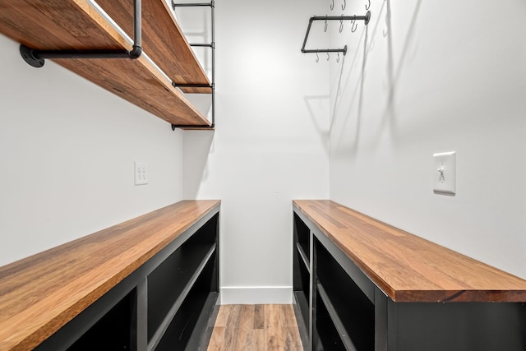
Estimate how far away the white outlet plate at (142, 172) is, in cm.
132.9
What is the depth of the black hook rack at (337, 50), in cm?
130.8
